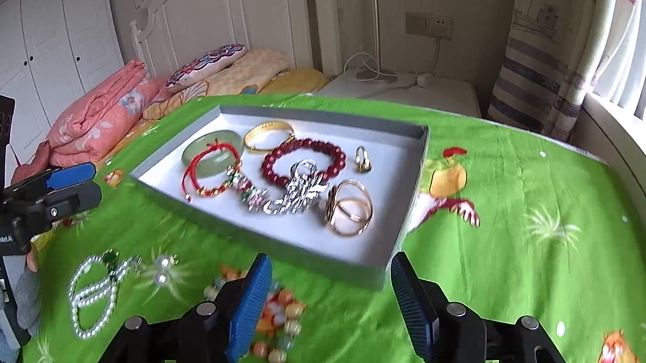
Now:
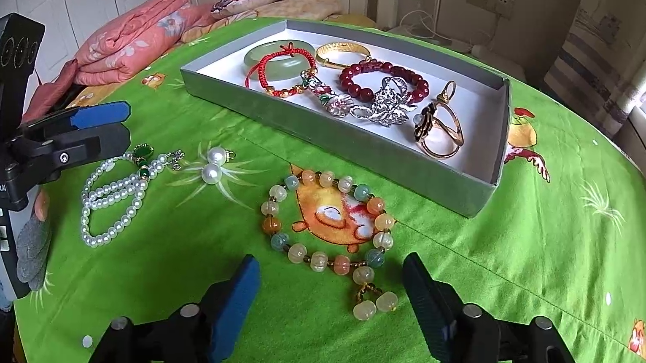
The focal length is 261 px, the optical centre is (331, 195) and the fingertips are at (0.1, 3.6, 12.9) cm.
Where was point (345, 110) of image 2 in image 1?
[261, 206]
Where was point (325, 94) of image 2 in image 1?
[246, 189]
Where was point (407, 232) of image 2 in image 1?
[317, 314]
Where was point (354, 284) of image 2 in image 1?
out of view
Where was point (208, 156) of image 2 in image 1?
[158, 262]
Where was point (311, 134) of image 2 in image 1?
[234, 235]
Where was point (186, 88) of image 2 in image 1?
[139, 189]
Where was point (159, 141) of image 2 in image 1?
[121, 247]
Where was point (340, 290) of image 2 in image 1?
out of view
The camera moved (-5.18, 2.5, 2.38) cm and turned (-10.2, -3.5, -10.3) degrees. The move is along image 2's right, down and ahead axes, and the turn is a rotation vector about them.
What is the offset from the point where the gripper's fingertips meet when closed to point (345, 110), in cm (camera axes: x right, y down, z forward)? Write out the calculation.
In image 1: (261, 206)
Lens distortion: small
Corrected for the turn = (261, 206) rotated by (10.2, 3.5, 10.3) degrees = (280, 148)
Parallax in x = 280 - 345 = -65 px
Pixels from centre = 280 - 331 = -51 px
Depth = (focal length × move right - pixels from centre × move ahead) / parallax = (261 × (-5.18) - (-51) × 2.38) / (-65) = (-1351.98 - (-121.38)) / (-65) = -1230.6 / (-65) = 18.9 cm
Right of the camera ≈ 1.0 cm
Down from the camera ≈ -6.4 cm
Offset = (right, down, depth) - fingertips = (1.0, -6.4, 18.9) - (0.1, 3.6, 12.9) = (0.9, -10.0, 6.0) cm
Would the fingertips close on that exact spot? no
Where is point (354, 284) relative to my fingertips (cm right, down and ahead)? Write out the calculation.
In image 1: out of view, so can't triangulate
Estimated depth ≈ 12.0 cm
Right of the camera ≈ 1.1 cm
Down from the camera ≈ 4.3 cm
Offset = (right, down, depth) - fingertips = (1.1, 4.3, 12.0) - (0.1, 3.6, 12.9) = (1.0, 0.7, -0.9) cm
Would the fingertips close on that exact spot? yes
